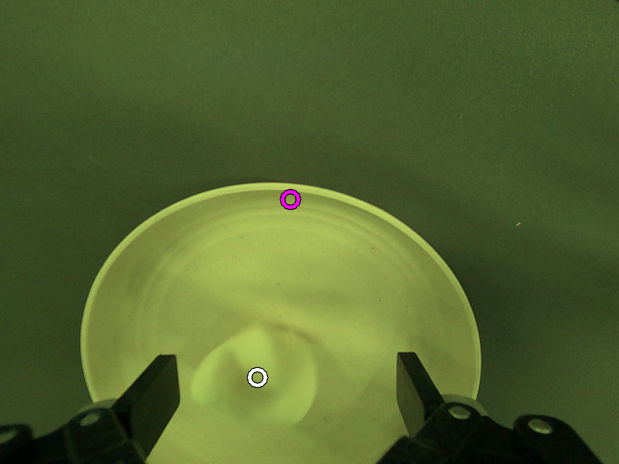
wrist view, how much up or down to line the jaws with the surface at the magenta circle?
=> 78 mm up
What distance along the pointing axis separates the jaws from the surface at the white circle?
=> 49 mm
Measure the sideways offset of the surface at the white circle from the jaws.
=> 21 mm left
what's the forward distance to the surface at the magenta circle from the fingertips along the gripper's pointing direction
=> 18 mm
